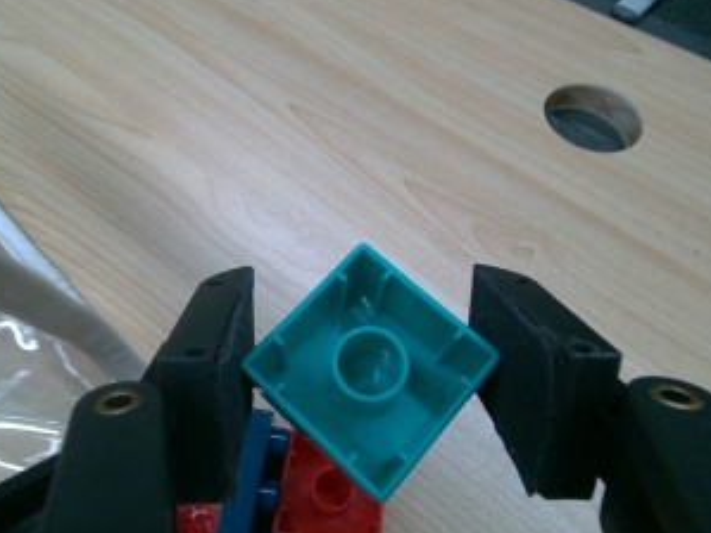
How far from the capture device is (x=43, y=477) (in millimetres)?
62

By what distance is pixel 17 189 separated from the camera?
9.04 inches

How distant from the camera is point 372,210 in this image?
236mm

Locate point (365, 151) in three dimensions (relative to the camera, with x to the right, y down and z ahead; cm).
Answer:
(0.4, -5.6, 25.4)

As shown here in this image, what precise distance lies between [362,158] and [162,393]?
0.649 ft

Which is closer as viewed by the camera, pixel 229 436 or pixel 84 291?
pixel 229 436

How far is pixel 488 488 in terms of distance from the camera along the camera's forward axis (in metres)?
0.179

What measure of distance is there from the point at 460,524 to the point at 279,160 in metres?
0.171

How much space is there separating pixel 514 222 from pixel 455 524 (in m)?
0.129

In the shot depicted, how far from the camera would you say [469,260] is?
0.741ft

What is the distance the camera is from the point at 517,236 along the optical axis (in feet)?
0.767

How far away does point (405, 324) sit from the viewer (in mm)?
96

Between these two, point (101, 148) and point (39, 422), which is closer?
point (39, 422)

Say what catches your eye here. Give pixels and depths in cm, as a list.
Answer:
- square teal plastic building block [369, 370]: 9.1 cm

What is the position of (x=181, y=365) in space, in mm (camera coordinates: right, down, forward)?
(-24, 14, 69)

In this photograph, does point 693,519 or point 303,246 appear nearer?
point 693,519

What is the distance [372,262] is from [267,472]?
0.094m

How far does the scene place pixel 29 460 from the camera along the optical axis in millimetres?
171
